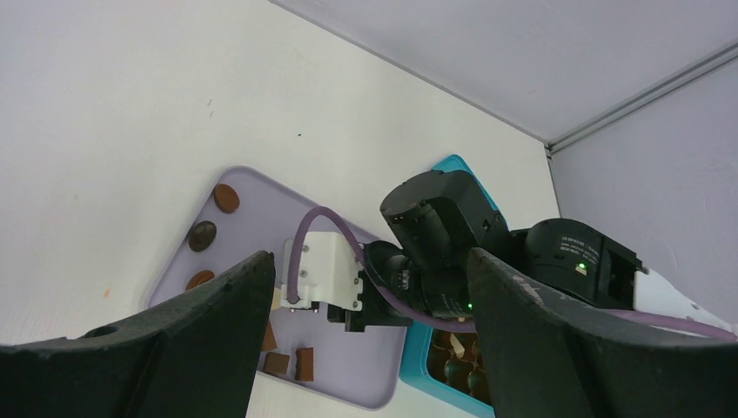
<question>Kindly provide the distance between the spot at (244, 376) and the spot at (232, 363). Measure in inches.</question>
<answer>The distance from the spot at (244, 376) to the spot at (232, 363) is 0.5 inches.</answer>
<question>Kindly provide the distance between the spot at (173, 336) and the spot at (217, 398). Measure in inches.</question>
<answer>The distance from the spot at (173, 336) to the spot at (217, 398) is 1.1 inches.</answer>
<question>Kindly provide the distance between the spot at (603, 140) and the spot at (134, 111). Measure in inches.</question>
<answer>The distance from the spot at (603, 140) to the spot at (134, 111) is 38.1 inches.</answer>
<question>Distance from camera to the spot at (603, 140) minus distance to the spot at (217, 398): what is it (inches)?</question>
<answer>The front-to-back separation from the spot at (217, 398) back to the spot at (603, 140) is 32.3 inches.</answer>
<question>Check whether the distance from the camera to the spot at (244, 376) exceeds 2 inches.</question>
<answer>Yes.</answer>
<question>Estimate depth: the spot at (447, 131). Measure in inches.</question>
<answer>From the lens, the spot at (447, 131) is about 29.7 inches away.</answer>
